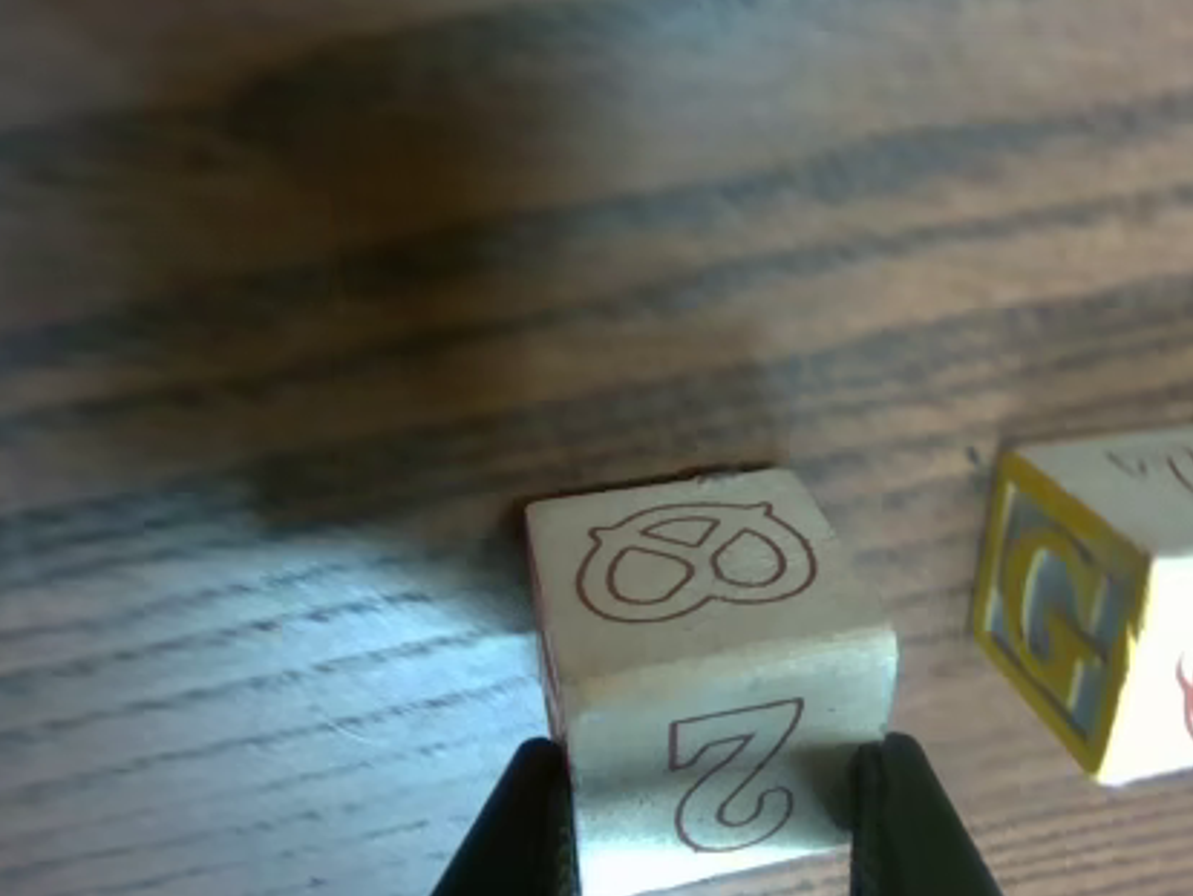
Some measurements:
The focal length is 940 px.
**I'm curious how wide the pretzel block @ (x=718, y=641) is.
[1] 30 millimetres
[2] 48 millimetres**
1

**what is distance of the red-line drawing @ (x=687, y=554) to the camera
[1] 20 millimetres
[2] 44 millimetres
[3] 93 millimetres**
3

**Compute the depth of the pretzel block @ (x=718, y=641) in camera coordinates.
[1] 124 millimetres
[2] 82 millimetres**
2

